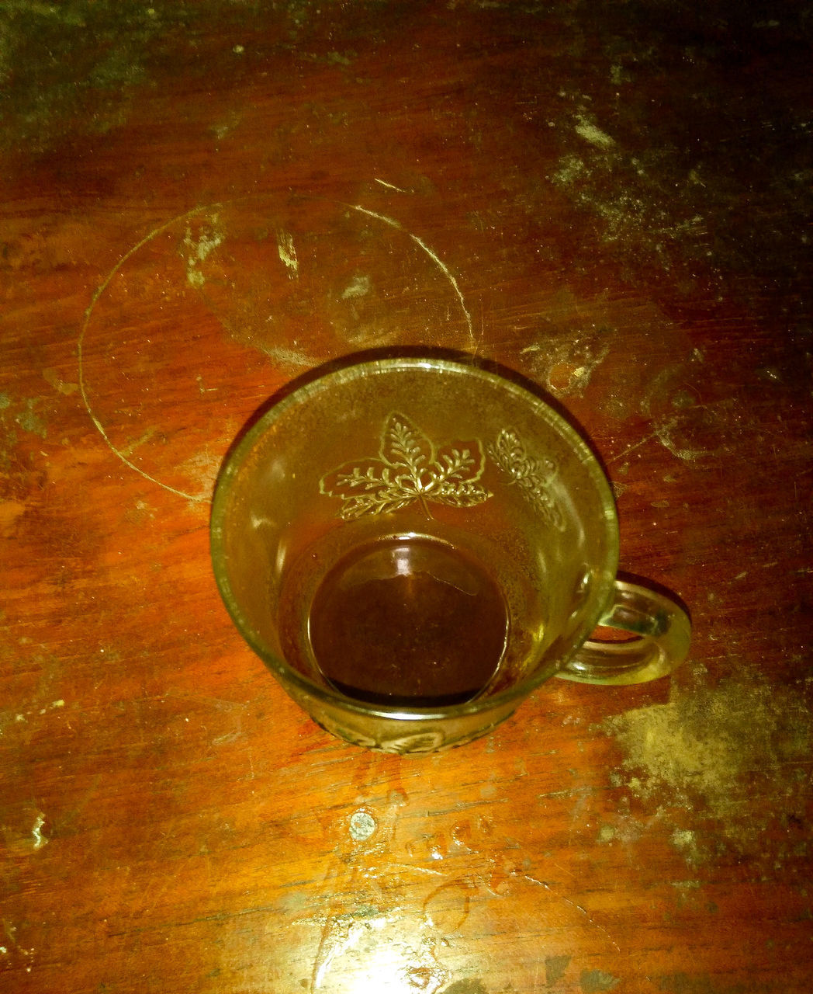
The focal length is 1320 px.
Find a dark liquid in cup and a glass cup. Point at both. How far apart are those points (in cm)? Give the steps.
Dark liquid in cup: pixel (408, 623), depth ≈ 29.9 cm
Glass cup: pixel (426, 554), depth ≈ 30.9 cm
Difference in the image plane ≈ 1.6 cm
Depth difference = 30.9 - 29.9 = 1.0 cm
Total distance = √(difference in the image plane² + depth difference²) = √(1.6² + 1.0²) = 1.9 cm
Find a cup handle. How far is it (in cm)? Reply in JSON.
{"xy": [638, 650], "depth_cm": 27.9}
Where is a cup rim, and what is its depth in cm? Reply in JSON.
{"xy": [368, 371], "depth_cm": 28.5}
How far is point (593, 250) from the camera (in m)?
0.342
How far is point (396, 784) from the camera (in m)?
0.289
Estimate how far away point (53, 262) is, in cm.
33.7
